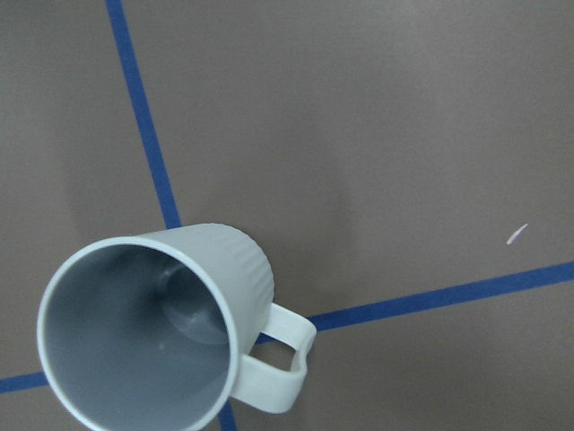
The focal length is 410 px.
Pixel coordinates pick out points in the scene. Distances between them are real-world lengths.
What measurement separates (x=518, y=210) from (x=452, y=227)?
0.118 feet

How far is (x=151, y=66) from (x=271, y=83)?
2.95 inches

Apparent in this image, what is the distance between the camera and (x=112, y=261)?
0.197 m

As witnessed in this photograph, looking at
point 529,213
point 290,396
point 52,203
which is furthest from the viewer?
point 52,203

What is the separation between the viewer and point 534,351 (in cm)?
23.1

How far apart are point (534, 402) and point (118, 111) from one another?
29.7 cm

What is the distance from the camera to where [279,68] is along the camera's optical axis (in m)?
0.240

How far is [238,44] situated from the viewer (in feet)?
0.796

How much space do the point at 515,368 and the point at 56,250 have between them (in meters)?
0.287

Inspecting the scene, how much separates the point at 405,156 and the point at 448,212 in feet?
0.129

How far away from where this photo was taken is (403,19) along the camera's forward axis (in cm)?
22.9

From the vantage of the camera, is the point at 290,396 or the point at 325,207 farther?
the point at 325,207

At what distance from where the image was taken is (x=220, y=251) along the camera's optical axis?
0.187 m

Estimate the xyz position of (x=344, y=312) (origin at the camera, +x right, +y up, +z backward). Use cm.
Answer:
(3.3, -5.8, -24.4)

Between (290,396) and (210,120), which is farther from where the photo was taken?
(210,120)

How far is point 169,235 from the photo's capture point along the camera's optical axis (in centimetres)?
18.1

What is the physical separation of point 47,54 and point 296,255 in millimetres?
201

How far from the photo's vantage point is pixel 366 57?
0.233m

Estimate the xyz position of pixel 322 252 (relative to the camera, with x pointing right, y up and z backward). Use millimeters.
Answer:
(20, -23, -244)

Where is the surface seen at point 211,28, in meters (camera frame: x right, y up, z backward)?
(-0.045, 0.109, -0.244)

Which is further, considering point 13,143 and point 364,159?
point 13,143

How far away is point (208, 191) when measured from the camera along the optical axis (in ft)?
0.824

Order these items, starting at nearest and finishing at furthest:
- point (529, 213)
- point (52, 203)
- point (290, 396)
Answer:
point (290, 396) < point (529, 213) < point (52, 203)
